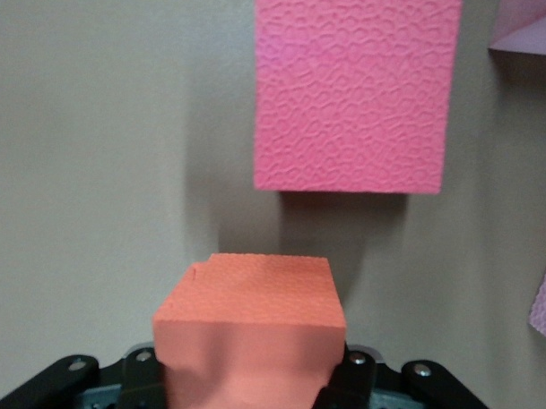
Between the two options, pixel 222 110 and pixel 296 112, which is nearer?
pixel 296 112

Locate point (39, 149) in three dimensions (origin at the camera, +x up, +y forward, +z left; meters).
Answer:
(0.028, 0.177, 0.118)

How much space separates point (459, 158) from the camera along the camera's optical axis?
15.9 cm

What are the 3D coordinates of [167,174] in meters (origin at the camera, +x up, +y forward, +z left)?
(0.015, 0.173, 0.052)

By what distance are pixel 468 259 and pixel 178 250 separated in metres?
0.14

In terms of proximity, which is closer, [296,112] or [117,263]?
[296,112]

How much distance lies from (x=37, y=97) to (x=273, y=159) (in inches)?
5.42

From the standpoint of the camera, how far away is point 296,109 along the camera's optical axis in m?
0.10

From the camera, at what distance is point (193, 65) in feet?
0.53

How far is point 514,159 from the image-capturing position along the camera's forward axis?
15.7cm

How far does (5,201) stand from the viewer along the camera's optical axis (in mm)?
184

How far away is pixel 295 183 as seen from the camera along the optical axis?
10.8 cm

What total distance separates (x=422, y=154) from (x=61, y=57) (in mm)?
168

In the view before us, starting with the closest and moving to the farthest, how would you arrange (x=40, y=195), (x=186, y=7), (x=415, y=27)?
(x=415, y=27)
(x=186, y=7)
(x=40, y=195)

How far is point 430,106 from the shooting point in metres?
0.10

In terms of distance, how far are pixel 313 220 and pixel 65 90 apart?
0.445ft

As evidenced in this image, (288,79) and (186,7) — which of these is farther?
(186,7)

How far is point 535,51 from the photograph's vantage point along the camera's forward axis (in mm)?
146

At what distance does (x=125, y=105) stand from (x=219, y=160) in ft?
0.17

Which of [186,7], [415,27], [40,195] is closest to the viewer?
[415,27]

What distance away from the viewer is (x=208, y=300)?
11.3 cm

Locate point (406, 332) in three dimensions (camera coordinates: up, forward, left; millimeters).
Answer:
(-67, 178, -69)

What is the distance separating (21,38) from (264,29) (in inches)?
5.37
